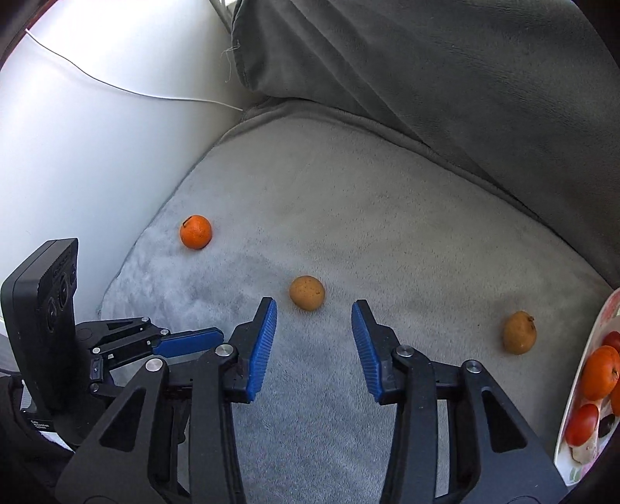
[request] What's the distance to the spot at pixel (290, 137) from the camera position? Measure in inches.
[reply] 10.6 in.
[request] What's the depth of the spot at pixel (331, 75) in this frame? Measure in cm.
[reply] 20.3 cm.
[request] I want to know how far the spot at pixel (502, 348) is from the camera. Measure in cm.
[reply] 11.6 cm.
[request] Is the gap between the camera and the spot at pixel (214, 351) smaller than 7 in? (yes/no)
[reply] Yes.
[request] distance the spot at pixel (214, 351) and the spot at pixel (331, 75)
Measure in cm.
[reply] 25.7 cm.
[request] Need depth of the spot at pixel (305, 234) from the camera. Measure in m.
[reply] 0.207 m.
